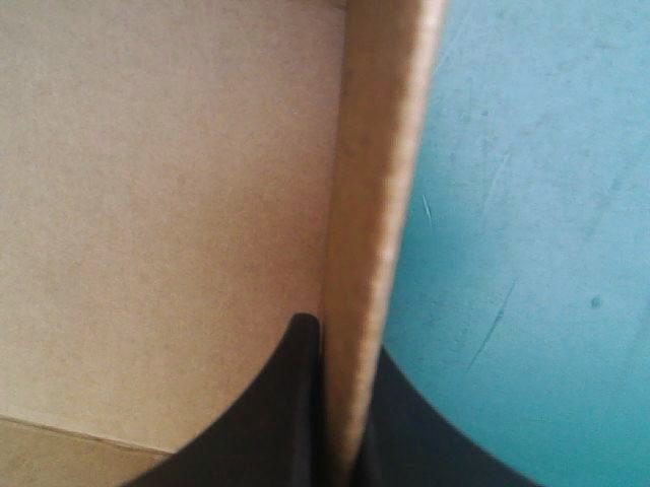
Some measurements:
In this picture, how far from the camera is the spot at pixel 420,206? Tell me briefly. Its depth is about 205 mm.
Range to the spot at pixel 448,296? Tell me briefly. About 208 mm from the camera.
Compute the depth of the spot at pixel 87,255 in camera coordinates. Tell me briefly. The spot at pixel 87,255 sits about 177 mm away.
